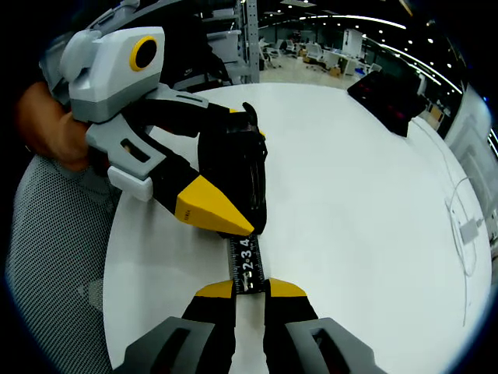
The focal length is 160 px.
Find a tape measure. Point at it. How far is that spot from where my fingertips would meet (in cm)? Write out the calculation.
Where the fingertips would meet: pixel (255, 273), depth: about 12.5 cm
Tape measure: pixel (246, 269), depth: about 12.1 cm
Forward = object depth - fingertip depth = 12.1 - 12.5 = -0.4 cm
Right of the fingertips: about -0.8 cm
Down from the fingertips: about -0.6 cm
Straight-line distance = sqrt(forward^2 + right^2 + down^2) = sqrt((-0.4)^2 + (-0.8)^2 + (-0.6)^2) = 1.1 cm
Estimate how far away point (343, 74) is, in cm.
246.8
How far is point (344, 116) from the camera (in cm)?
25.5
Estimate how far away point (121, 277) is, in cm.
12.2
